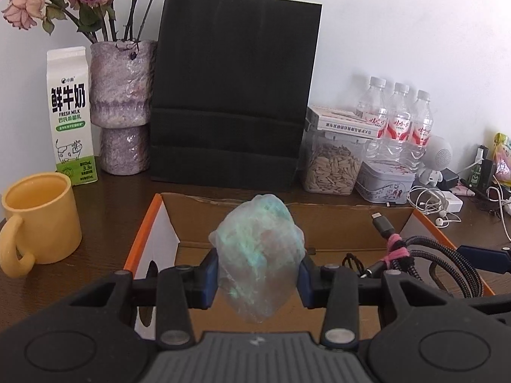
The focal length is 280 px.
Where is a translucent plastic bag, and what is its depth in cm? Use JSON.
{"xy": [259, 242], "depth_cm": 12.5}
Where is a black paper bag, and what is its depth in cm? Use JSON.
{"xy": [236, 58], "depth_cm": 40.6}
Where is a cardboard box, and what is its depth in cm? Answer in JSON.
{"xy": [177, 225], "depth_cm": 31.3}
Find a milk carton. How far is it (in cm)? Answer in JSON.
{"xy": [68, 81], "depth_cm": 33.9}
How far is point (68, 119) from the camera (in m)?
0.364
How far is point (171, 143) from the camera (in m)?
0.453
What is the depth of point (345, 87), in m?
0.539
